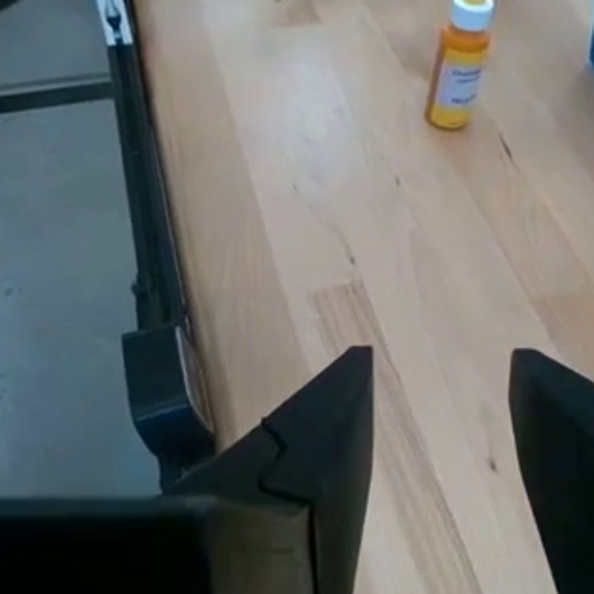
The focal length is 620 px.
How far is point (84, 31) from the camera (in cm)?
176.5
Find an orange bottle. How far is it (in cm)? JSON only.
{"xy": [462, 36], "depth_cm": 39.4}
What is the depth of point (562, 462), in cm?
8.2
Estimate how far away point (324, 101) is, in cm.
46.2
